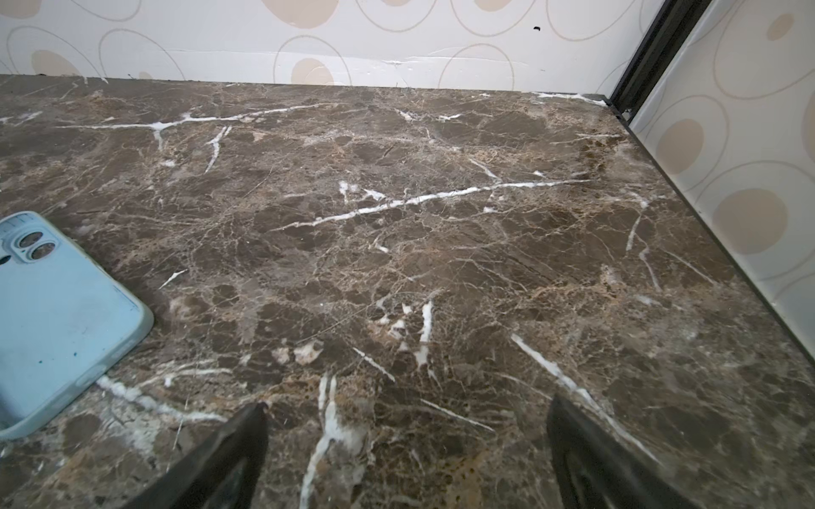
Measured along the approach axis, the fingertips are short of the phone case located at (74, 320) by 2.9 inches.
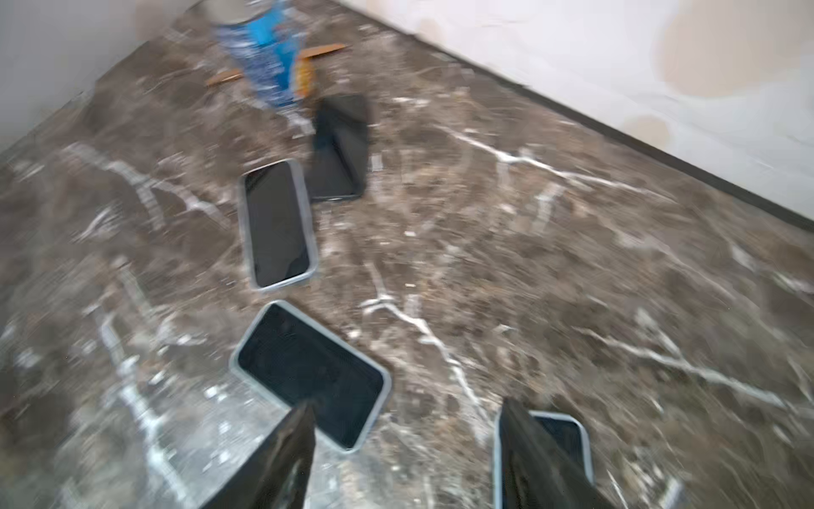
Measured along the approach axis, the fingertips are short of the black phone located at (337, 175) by 11.6 inches.
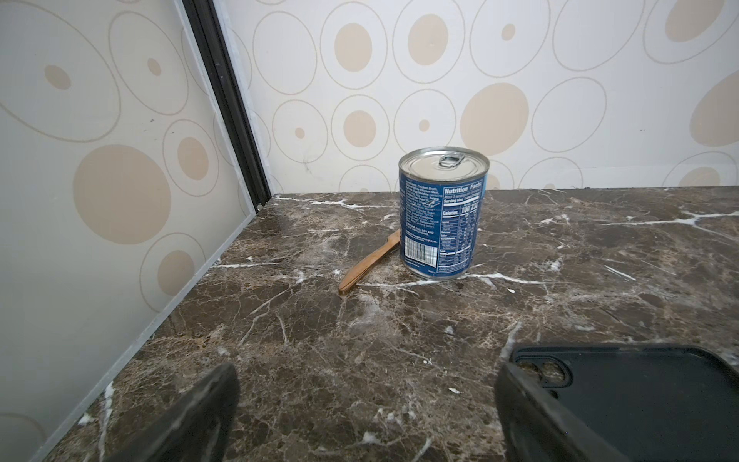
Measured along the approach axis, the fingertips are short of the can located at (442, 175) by 6.6 inches.
